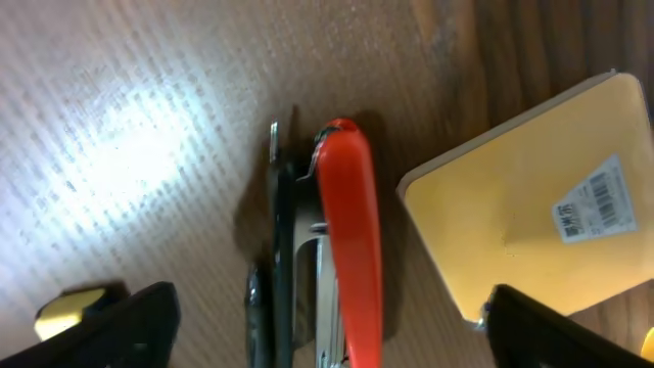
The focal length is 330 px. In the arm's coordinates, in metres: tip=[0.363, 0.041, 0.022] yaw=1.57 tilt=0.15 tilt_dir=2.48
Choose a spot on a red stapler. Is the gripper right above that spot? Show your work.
Red stapler: at (347, 235)
Spot straight below the gripper: (322, 271)
Gap right in the picture ≈ 0.008 m
Gap up in the picture ≈ 0.015 m
Picture right, in the arm's axes = (cos(yaw), sin(yaw)) = (cos(1.57), sin(1.57)) = (0.001, 1.000)
Picture up, in the arm's axes = (-sin(yaw), cos(yaw)) = (-1.000, 0.001)
Move = gap right · picture right + gap up · picture up = 0.008 · (0.001, 1.000) + 0.015 · (-1.000, 0.001) = (-0.015, 0.008) m
New position = tip + move = (0.363, 0.041) + (-0.015, 0.008) = (0.348, 0.049) m
Distance to move = √((-0.015)² + 0.008²) = 0.017 m
Lined up (within 0.02 m)? 0.017 < 0.02, so yes
